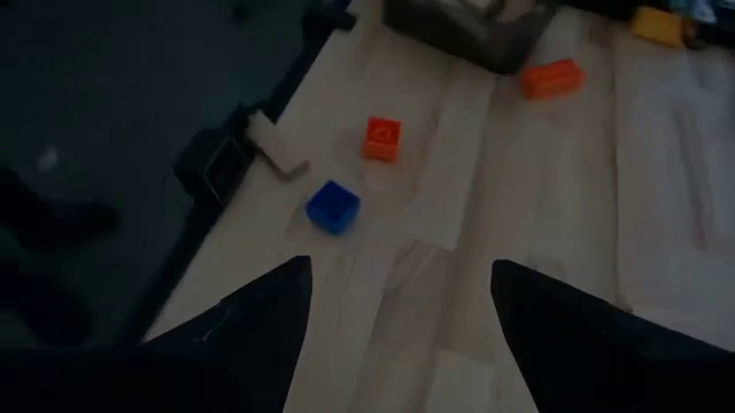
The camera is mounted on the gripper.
how about the point at (76, 110), is it farther than 30 inches from the camera
=> no
Depth check: which is nearer the camera, the point at (97, 318) or the point at (601, 72)?
=> point at (97, 318)
Give the 3D distance separating the point at (586, 257) and the point at (131, 221). I need it in inches. Number only.
=> 15.0
